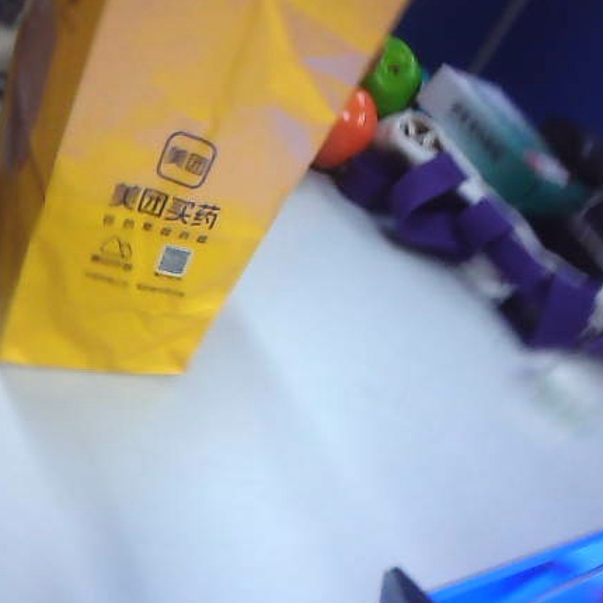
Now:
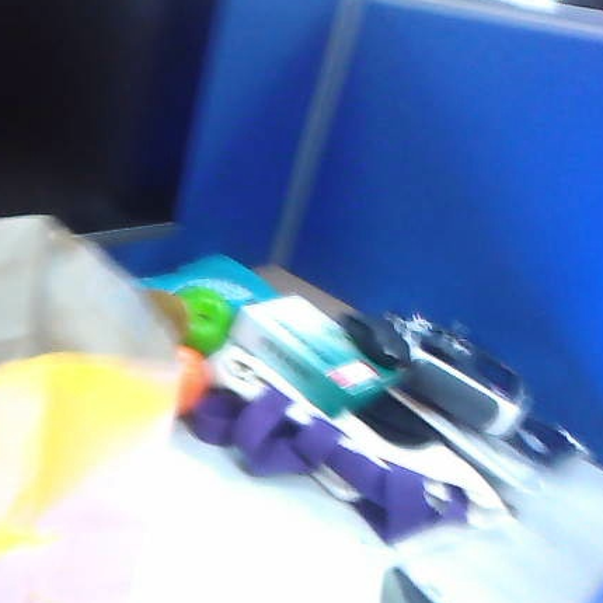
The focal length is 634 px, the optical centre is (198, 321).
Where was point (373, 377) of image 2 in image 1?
[568, 184]
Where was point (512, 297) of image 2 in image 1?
out of view
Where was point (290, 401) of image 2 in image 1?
[466, 177]
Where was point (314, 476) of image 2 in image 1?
[463, 267]
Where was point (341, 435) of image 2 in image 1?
[513, 225]
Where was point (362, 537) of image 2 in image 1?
[498, 337]
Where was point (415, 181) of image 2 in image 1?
out of view
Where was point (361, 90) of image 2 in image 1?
out of view
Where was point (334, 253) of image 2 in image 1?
[532, 98]
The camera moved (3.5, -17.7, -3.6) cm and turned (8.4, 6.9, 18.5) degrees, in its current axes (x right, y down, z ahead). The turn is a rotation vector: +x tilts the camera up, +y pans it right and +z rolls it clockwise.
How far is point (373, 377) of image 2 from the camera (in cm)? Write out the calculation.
In image 1: (568, 184)
Lens distortion: small
With the camera's turn undone = (568, 184) rotated by (-8.4, -6.9, -18.5) degrees = (422, 194)
Parallax in y = 194 − 377 = -183 px
Pixels from centre = 194 − 321 = -127 px
Depth = (focal length × move down − pixels from centre × move ahead) ÷ parallax = (634 × (-17.7) − (-127) × (-3.6)) ÷ (-183) = (-11221.8 − 457.2) ÷ (-183) = -11679 ÷ (-183) = 63.8 cm
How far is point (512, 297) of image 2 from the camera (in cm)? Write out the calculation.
In image 1: out of view, so can't triangulate
Depth by eye ≈ 79.8 cm
